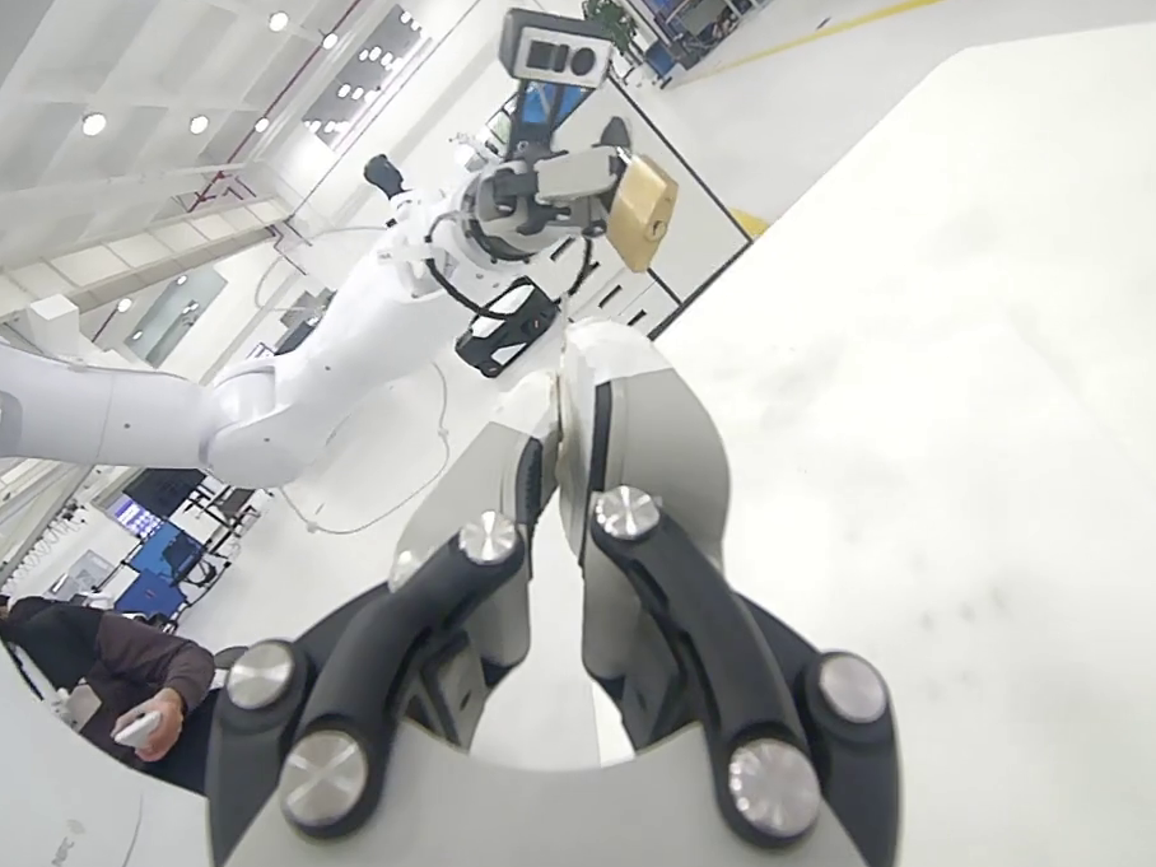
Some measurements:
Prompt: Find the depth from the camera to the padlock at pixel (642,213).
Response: It's roughly 27.3 centimeters from the lens.

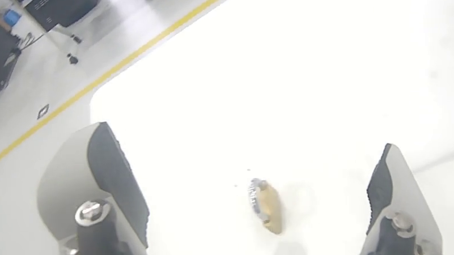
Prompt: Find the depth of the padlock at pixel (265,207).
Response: It's roughly 24.7 centimeters from the lens.

